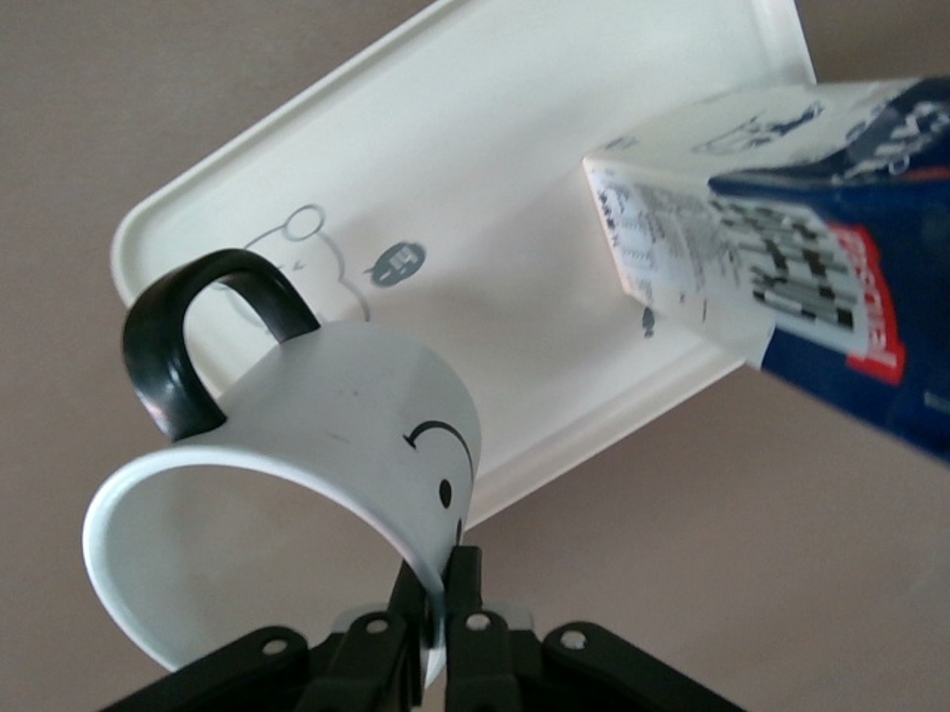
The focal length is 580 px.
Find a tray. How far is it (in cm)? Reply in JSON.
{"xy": [413, 192], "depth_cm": 25.7}
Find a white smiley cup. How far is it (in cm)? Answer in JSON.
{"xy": [232, 533], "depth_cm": 18.9}
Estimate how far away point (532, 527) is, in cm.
34.1
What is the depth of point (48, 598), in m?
0.307
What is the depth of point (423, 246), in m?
0.267
